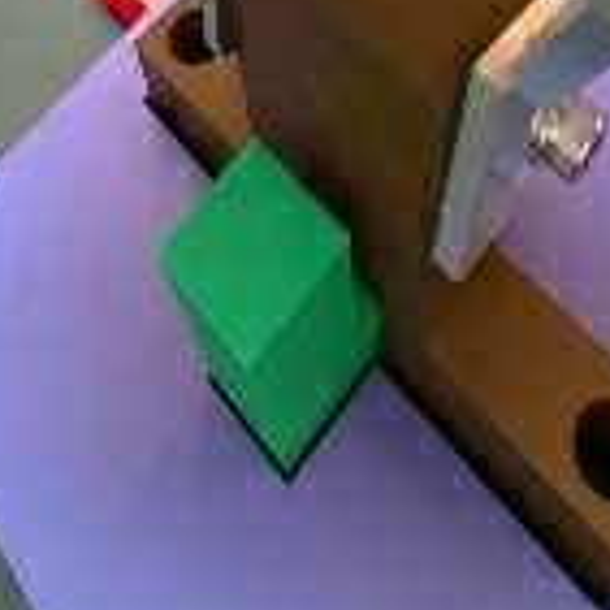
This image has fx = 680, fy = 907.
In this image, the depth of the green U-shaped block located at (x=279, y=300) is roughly 14 cm.
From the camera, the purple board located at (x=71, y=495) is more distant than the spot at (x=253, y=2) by 4 cm.
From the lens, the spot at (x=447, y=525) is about 17 cm away.
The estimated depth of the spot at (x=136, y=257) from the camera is 21 cm.
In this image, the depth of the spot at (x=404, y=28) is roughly 12 cm.
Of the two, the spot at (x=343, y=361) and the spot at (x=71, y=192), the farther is the spot at (x=71, y=192).
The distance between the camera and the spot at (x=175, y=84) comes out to 22 cm.
